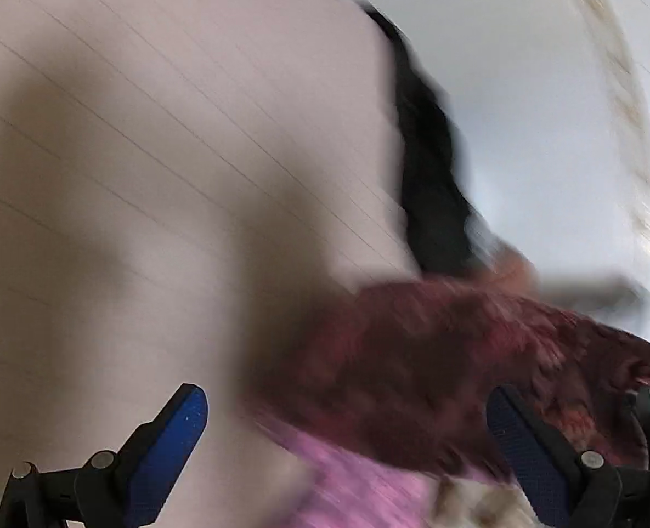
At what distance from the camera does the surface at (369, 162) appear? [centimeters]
37.5 centimeters, roughly.

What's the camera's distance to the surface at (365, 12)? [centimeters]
Roughly 40.9 centimeters from the viewpoint.

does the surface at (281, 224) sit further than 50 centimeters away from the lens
no

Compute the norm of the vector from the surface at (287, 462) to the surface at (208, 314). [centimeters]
Looks like 13.1 centimeters.

